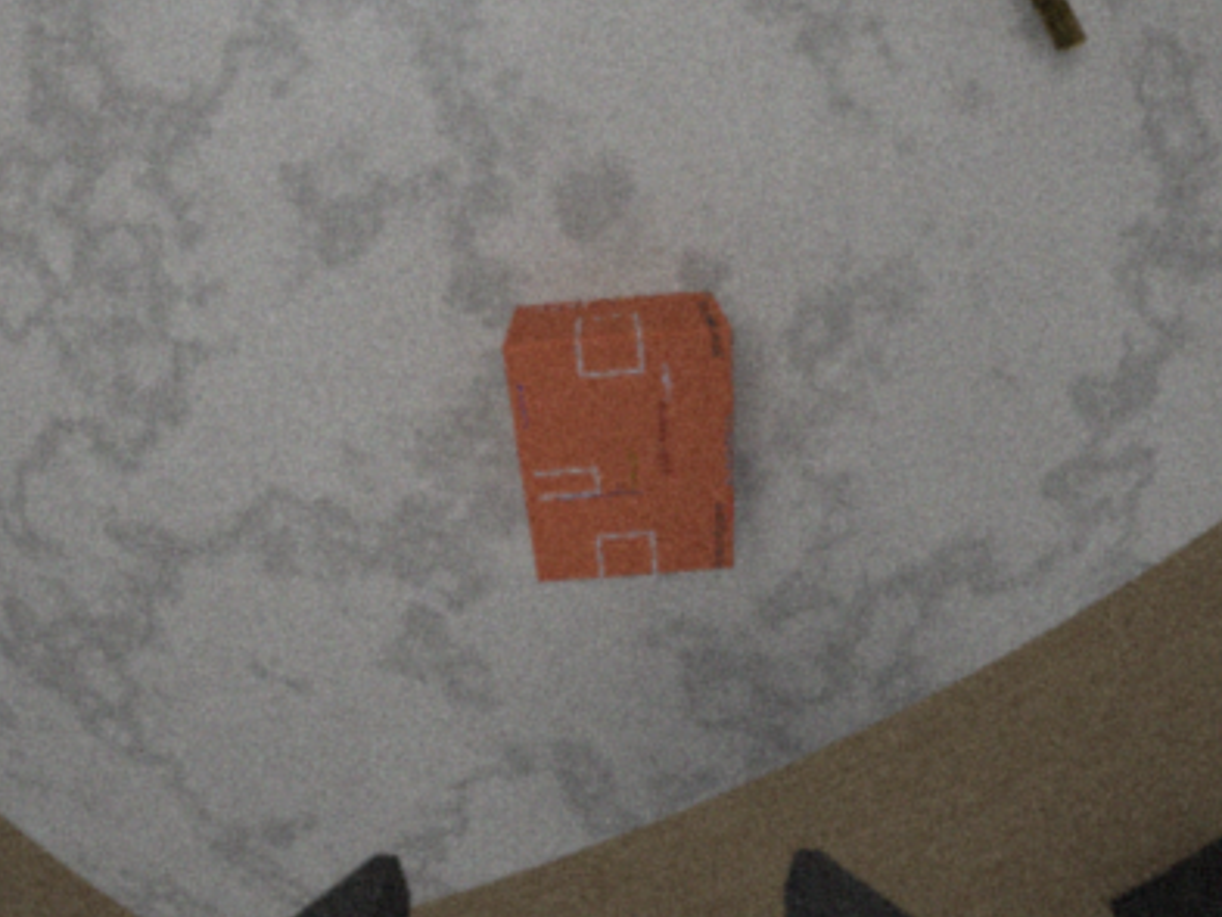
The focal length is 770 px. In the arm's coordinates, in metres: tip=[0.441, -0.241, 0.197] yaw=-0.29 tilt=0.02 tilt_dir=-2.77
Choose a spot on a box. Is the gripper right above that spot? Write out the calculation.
Box: pixel (623, 433)
Where the gripper would land: (597, 503)
Error right in the picture ≈ 0.005 m
Error up in the picture ≈ 0.017 m
Picture right, in the arm's axes = (cos(yaw), sin(yaw)) = (cos(-0.29), sin(-0.29)) = (0.958, -0.286)
Picture up, in the arm's axes = (-sin(yaw), cos(yaw)) = (0.286, 0.958)
Move = error right × picture right + error up × picture up = 0.005 × (0.958, -0.286) + 0.017 × (0.286, 0.958) = (0.010, 0.015) m
Goal = tip + move = (0.441, -0.241) + (0.010, 0.015) = (0.451, -0.226) m
Length of the move = √(0.010² + 0.015²) = 0.018 m
Lined up (within 0.02 m)? 0.018 < 0.02, so yes
